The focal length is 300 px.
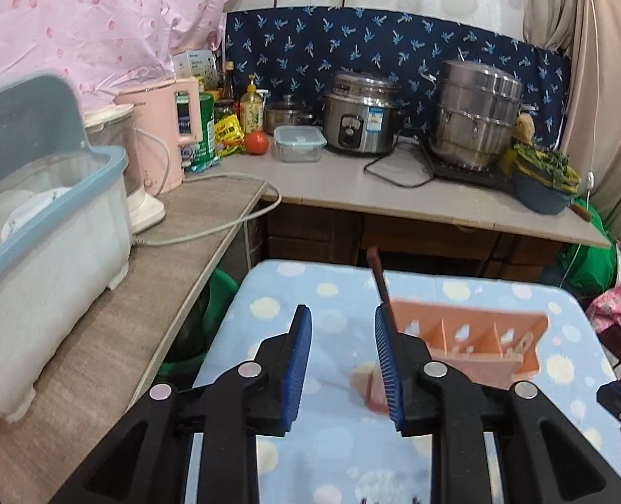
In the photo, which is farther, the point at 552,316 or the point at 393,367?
the point at 552,316

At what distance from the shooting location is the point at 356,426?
316mm

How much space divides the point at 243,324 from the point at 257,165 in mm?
539

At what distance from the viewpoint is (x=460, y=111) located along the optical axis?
0.71 metres

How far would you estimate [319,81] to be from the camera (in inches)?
41.82

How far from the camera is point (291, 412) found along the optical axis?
2.95 inches

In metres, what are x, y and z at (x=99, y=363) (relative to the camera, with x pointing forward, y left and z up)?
(0.286, 0.261, -0.139)

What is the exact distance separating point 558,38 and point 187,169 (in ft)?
4.91

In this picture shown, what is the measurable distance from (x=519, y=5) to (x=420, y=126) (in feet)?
2.62

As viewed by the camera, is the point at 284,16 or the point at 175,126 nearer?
the point at 175,126

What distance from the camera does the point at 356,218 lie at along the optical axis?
83.9 cm

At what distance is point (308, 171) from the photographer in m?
0.82

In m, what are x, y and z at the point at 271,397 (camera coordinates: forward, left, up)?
(0.075, 0.011, -0.039)

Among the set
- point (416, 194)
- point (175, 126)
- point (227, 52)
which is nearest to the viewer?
point (175, 126)

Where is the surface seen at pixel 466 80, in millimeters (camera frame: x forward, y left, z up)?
(661, -427, 478)

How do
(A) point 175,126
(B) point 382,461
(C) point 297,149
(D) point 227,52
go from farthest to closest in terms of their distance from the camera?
(D) point 227,52 → (C) point 297,149 → (A) point 175,126 → (B) point 382,461

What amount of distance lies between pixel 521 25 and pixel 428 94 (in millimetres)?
613

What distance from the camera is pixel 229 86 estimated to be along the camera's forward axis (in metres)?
0.96

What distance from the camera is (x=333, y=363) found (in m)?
0.39

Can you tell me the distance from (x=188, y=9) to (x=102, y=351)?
1.00m

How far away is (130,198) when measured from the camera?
49.8cm

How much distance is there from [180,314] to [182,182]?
0.42 meters

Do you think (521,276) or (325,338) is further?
(521,276)
